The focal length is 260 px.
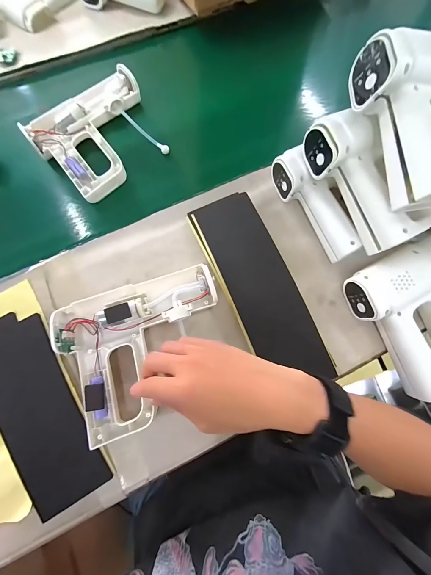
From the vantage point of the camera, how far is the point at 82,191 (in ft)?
1.360

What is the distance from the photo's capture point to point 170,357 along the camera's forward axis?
0.796 feet

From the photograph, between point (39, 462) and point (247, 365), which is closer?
point (247, 365)

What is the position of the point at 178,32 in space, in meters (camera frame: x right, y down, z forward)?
(-0.080, -0.551, 0.561)

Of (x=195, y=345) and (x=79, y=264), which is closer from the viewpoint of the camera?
(x=195, y=345)

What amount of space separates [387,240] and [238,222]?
0.195 m

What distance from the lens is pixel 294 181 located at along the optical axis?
37.1 cm

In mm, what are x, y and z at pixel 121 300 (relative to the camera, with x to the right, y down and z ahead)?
(-130, 18, 359)

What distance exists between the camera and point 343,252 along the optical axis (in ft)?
1.170

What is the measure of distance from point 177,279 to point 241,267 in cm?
9.5

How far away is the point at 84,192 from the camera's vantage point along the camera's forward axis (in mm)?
416

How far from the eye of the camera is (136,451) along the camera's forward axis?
1.091 feet

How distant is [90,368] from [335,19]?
136.0cm

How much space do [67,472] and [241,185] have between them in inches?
19.66

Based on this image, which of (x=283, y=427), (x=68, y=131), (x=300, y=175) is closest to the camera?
(x=283, y=427)

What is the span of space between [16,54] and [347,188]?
2.241ft

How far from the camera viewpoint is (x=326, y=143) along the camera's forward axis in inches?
12.32

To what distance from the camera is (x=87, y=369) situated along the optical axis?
1.132ft

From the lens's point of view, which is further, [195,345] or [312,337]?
[312,337]

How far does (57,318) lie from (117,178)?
245 mm

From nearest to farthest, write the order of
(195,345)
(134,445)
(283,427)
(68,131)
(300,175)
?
(283,427) < (195,345) < (134,445) < (300,175) < (68,131)

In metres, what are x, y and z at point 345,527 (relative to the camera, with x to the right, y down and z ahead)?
(0.141, 0.261, 0.282)

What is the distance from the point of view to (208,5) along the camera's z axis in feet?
1.649
